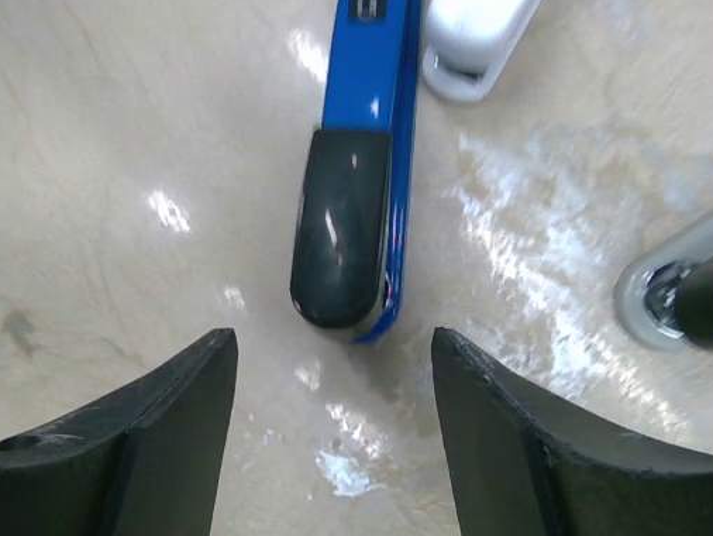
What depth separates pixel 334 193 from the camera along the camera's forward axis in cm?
16.8

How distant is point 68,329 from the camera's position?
0.244 metres

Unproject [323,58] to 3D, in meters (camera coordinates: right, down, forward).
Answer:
(-0.014, -0.087, 0.232)

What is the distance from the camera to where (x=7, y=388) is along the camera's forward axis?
247 millimetres

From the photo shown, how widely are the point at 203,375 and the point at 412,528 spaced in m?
0.147

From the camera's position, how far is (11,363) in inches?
9.72

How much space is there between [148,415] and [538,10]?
21.2 centimetres

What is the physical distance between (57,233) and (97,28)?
0.309 ft

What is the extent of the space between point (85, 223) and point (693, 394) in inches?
10.21

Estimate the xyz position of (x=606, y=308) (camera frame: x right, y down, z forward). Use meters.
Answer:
(0.096, 0.015, 0.215)

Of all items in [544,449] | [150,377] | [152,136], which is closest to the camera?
[544,449]

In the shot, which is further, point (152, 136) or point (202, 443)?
point (152, 136)

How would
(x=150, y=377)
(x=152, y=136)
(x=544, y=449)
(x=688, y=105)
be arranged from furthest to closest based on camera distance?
1. (x=152, y=136)
2. (x=688, y=105)
3. (x=150, y=377)
4. (x=544, y=449)

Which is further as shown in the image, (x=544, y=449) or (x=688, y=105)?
(x=688, y=105)

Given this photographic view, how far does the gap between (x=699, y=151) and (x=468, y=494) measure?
173mm

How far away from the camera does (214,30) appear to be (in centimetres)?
23.8

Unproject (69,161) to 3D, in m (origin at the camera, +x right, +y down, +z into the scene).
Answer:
(-0.130, -0.048, 0.245)

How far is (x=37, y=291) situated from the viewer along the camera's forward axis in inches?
9.68

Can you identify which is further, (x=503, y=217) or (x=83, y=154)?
(x=83, y=154)

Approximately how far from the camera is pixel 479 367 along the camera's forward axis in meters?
0.111

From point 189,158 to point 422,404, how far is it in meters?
0.143

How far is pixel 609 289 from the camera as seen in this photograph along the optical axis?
215 mm

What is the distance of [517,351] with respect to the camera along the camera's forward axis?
21.8cm
